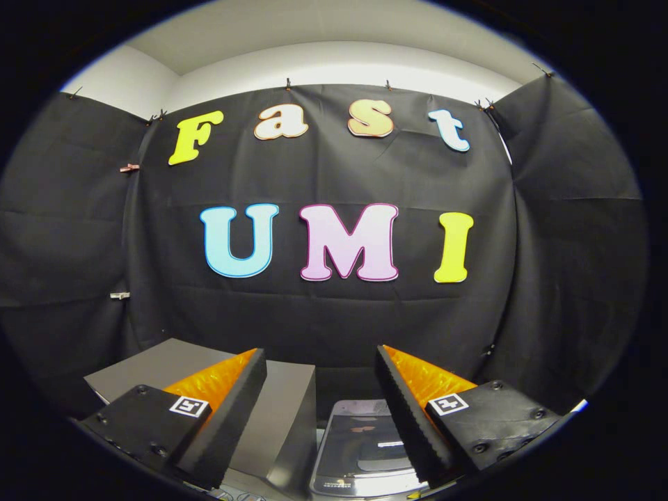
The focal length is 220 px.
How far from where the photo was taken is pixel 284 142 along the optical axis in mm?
709

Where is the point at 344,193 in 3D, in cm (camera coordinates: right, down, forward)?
(3.6, -21.5, 71.2)

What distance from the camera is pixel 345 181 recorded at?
0.710m

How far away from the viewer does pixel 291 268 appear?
0.722 m

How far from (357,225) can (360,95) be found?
24.99 inches

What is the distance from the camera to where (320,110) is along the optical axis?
0.691 metres

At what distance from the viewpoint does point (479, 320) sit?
2.397 ft

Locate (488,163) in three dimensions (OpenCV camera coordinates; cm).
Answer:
(66.6, -43.0, 71.3)

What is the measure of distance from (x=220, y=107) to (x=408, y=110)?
820 mm

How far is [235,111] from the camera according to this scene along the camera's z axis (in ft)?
2.320

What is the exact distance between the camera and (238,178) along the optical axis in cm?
71.7

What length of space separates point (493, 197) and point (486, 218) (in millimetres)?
121

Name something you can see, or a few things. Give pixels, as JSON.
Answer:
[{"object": "small washing machine", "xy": [358, 445]}, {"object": "grey box", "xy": [282, 410]}]

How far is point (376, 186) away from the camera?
0.712 metres

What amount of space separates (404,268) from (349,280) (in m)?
0.190
